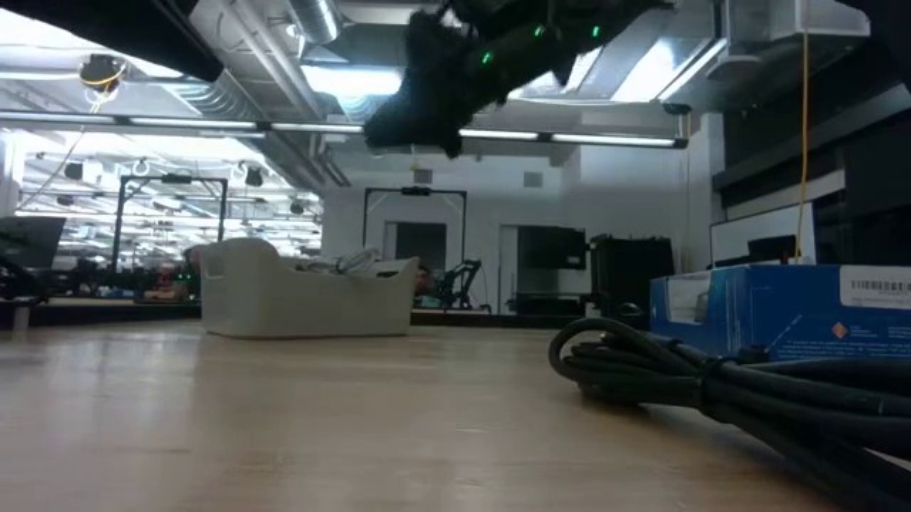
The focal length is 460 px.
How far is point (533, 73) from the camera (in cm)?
46.3
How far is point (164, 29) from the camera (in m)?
0.202
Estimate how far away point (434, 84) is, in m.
0.417
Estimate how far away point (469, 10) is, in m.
0.480
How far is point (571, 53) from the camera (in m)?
0.460
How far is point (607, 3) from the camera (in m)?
0.433
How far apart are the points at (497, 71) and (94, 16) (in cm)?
32.4
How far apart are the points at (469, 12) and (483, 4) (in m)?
0.022
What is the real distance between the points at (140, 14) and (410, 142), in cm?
29.0
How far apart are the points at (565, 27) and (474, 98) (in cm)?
11.3
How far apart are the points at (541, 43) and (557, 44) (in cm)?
1.7
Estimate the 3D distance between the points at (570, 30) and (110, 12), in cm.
38.0
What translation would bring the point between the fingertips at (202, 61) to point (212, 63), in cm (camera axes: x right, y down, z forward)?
0.2, -0.2, 0.5
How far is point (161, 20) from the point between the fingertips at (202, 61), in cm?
2.1
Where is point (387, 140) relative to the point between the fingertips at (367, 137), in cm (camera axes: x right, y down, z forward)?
1.8, 0.0, 1.2
